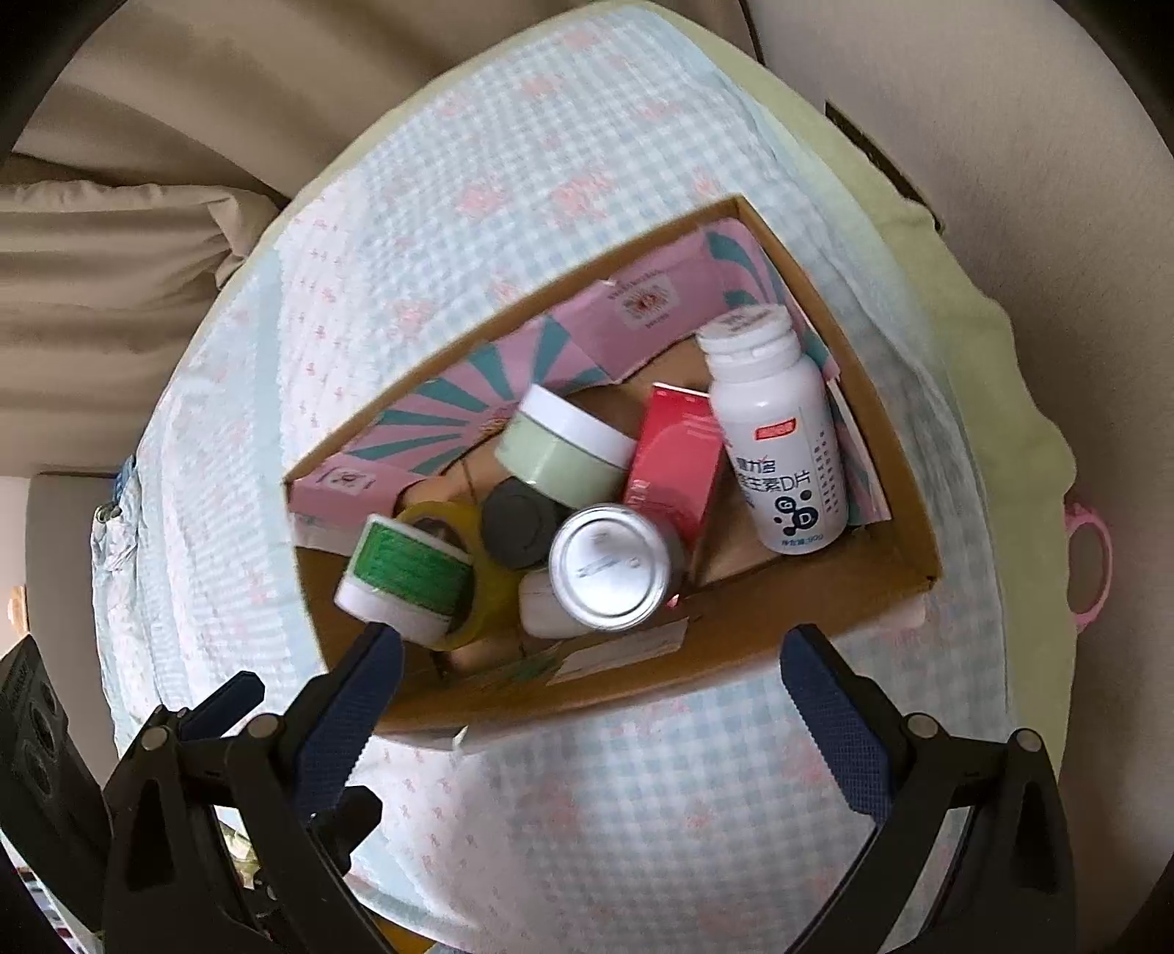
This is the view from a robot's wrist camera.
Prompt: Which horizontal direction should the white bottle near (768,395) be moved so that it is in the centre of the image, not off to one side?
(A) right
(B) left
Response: B

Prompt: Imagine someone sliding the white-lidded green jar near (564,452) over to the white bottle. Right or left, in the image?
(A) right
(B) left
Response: A

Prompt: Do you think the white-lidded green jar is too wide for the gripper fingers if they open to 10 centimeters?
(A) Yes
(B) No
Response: B

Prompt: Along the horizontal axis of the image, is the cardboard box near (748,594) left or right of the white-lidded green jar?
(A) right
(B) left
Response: A

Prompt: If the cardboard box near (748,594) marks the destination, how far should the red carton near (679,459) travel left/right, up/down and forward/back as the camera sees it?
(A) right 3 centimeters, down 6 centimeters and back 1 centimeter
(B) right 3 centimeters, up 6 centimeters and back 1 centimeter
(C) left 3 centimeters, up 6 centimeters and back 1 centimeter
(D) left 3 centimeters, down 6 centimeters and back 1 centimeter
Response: A

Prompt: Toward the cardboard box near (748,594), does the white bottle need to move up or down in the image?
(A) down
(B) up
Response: A

